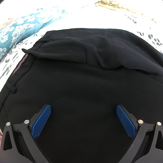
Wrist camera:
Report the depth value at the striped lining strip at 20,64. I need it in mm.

161 millimetres.

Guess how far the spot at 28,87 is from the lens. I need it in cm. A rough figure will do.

12 centimetres.

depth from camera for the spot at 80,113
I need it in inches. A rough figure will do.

4 inches.

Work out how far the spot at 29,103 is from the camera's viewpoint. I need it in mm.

100 millimetres.

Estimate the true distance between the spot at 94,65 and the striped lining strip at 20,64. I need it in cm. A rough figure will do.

20 centimetres.

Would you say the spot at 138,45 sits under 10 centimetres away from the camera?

No.

